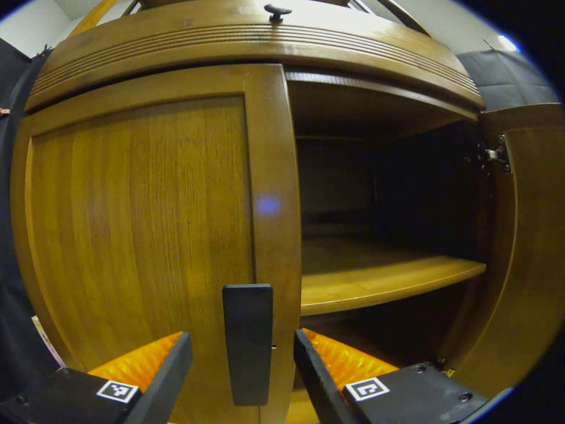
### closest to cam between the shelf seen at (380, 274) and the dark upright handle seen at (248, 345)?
The dark upright handle

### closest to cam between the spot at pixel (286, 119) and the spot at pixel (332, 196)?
The spot at pixel (286, 119)

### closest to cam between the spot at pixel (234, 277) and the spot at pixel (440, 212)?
The spot at pixel (234, 277)

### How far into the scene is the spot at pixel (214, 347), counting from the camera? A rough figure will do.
0.16 metres

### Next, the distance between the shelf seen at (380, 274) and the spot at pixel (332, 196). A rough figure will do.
0.32 metres

